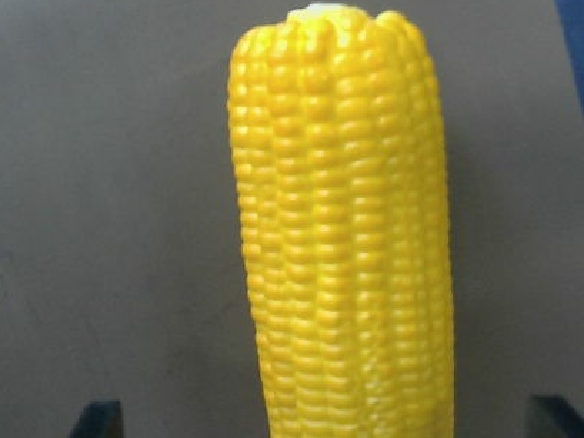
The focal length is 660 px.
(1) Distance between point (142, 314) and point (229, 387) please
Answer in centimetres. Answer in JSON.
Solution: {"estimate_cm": 3}
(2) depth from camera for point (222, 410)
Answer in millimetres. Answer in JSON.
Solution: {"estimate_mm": 197}
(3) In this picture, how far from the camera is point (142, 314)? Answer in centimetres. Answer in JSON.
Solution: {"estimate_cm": 19}
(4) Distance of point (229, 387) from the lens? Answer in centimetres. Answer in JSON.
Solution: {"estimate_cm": 20}
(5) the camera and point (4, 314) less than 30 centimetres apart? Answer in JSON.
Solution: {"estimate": true}
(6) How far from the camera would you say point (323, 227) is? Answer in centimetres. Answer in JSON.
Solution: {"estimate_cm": 14}
